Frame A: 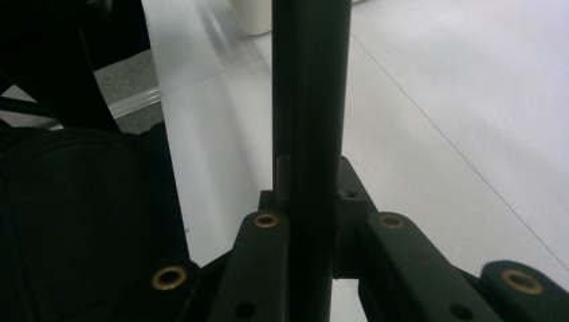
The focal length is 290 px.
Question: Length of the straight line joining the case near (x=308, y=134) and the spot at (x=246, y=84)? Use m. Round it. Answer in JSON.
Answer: {"answer_m": 0.22}

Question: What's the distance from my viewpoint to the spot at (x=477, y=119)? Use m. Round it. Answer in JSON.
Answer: {"answer_m": 0.22}

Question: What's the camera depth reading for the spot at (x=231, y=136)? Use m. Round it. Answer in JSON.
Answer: {"answer_m": 0.25}

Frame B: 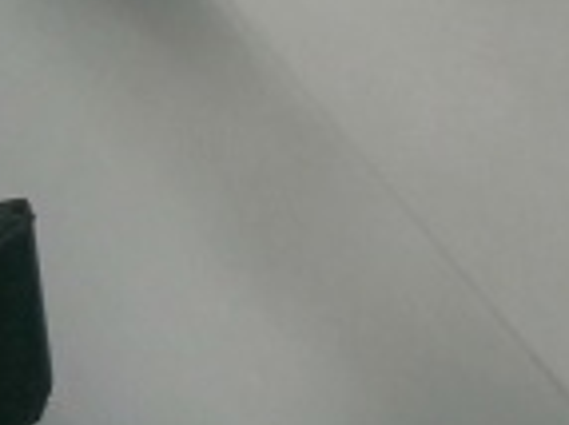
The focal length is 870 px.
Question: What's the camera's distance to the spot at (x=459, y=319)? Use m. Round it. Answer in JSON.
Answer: {"answer_m": 0.17}

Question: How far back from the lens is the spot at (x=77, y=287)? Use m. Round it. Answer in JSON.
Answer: {"answer_m": 0.18}

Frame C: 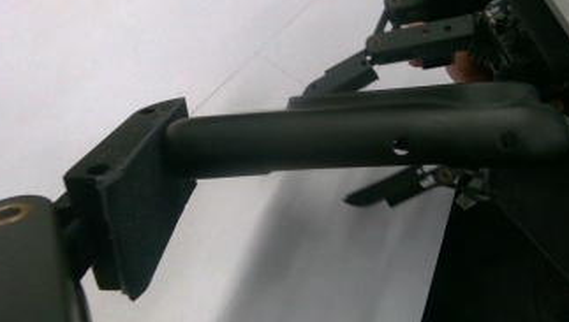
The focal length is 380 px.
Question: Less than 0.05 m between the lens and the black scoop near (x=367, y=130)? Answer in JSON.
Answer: {"answer": false}

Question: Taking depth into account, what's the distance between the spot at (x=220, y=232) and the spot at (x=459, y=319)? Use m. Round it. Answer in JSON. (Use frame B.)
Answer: {"answer_m": 0.05}

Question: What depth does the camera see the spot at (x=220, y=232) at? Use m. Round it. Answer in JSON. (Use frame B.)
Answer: {"answer_m": 0.18}

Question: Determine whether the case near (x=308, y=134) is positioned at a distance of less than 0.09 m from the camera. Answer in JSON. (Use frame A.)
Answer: {"answer": true}

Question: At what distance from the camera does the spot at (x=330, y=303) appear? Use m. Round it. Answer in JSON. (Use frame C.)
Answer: {"answer_m": 0.23}

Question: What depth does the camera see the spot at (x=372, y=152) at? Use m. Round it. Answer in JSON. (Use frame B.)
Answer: {"answer_m": 0.18}

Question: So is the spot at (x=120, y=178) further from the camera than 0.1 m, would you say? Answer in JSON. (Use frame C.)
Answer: {"answer": false}

